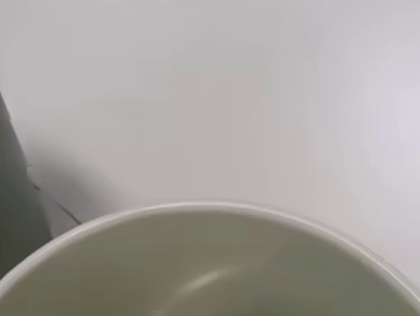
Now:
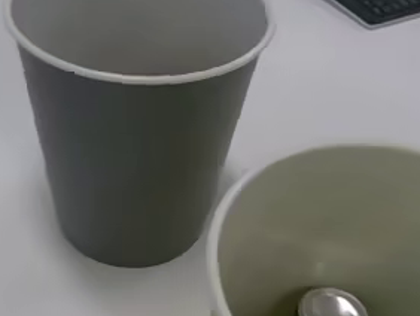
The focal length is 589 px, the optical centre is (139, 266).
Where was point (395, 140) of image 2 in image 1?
[252, 51]
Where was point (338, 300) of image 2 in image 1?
out of view
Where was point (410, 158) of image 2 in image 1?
[184, 215]
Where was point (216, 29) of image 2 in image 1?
out of view
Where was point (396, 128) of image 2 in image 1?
[251, 33]
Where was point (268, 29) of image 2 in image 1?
out of view
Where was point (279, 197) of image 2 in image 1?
out of view
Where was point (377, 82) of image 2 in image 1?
out of view
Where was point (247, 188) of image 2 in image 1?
out of view
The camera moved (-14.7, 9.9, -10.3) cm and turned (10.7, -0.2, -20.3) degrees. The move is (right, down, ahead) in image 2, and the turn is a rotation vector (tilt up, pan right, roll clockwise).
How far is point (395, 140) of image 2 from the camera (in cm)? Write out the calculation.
Same point in image 1: (252, 51)
Lens distortion: small
Without the rotation = (252, 51) rotated by (-10.7, 0.2, 20.3) degrees = (295, 216)
Disparity in x = 295 - 395 = -100 px
Pixels from centre = 295 - 139 = 156 px
Depth = (focal length * move right - pixels from centre * move ahead) / disparity = (589 * (-14.7) - 156 * (-10.3)) / (-100) = (-8658.3 - (-1606.8)) / (-100) = -7051.5 / (-100) = 70.5 cm
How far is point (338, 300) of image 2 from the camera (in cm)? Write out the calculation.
Same point in image 1: out of view, so can't triangulate
Depth by eye: about 42.4 cm
